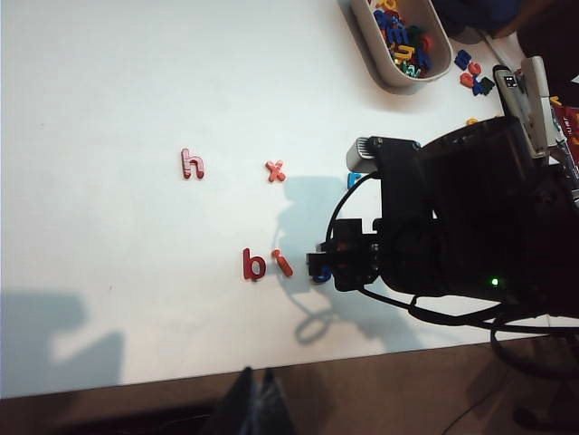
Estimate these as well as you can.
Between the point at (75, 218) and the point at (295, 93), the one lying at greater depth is the point at (295, 93).
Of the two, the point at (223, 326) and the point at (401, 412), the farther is the point at (401, 412).
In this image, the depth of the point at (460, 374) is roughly 138.7 centimetres.
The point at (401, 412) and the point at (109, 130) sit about 120.1 centimetres from each other.
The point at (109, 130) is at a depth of 40.9 centimetres.
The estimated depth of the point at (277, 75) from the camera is 51.2 centimetres.
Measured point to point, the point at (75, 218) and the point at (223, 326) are 16.9 centimetres apart.
